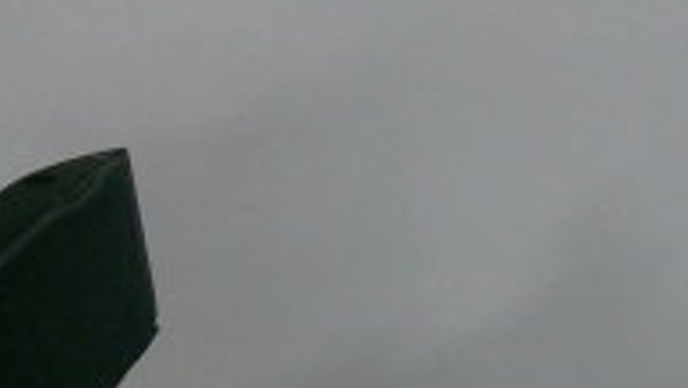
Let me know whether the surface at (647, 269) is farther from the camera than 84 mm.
Yes.
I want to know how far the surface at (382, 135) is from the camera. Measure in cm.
That's 16.5 cm.
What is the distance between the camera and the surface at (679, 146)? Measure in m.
0.167 m.
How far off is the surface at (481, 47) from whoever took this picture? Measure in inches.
7.1 in, roughly.
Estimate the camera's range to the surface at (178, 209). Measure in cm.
I'd estimate 15.3 cm.
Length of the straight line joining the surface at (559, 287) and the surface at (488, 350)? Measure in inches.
Around 0.8 in, point to point.
